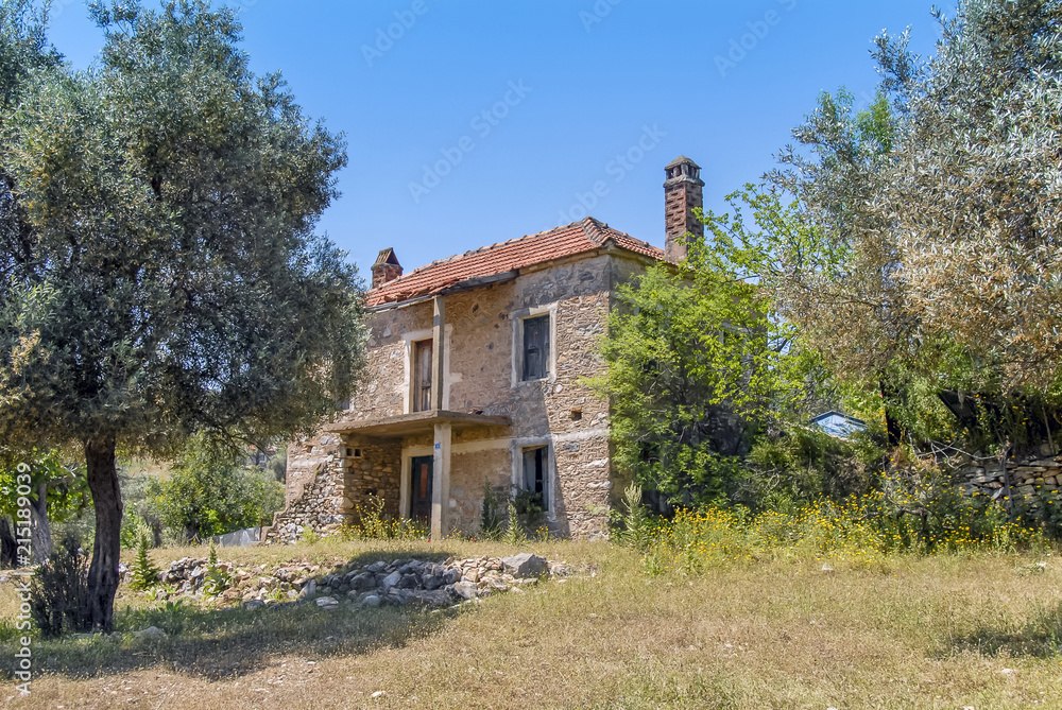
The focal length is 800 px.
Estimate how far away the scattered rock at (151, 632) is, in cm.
931.2
